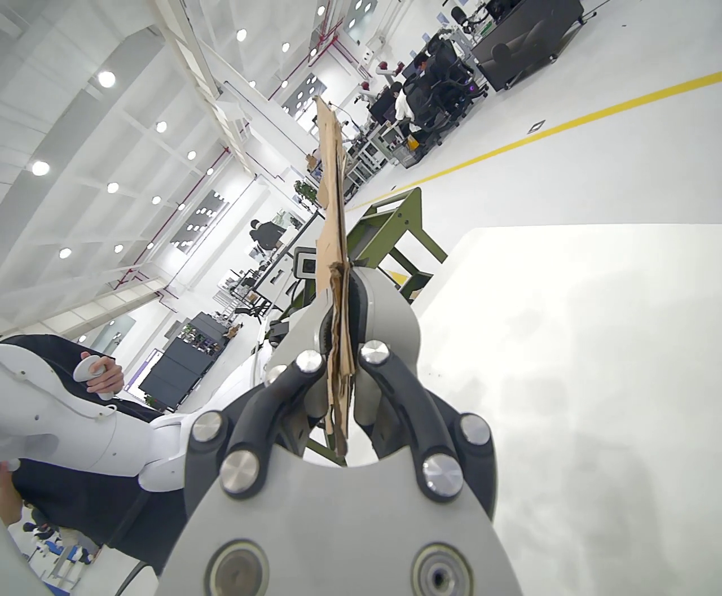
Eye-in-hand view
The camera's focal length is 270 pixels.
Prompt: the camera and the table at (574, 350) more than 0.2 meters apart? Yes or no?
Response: Yes.

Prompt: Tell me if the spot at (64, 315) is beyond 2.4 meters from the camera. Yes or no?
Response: Yes.

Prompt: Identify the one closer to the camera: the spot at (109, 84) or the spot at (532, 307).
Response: The spot at (532, 307).

